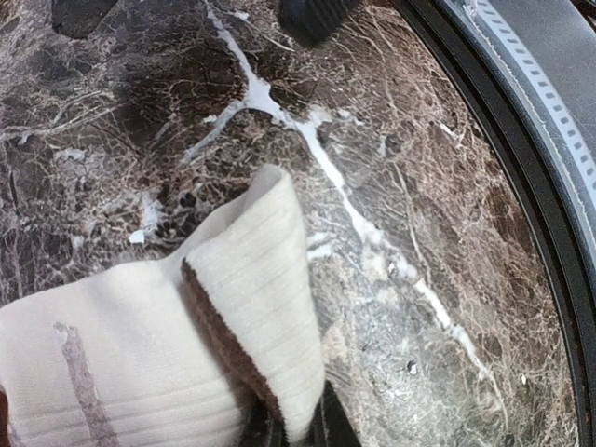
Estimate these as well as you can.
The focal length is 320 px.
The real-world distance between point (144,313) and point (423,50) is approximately 19 centimeters.
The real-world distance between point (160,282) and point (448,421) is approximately 13 centimeters.
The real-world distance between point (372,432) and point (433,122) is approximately 14 centimeters.
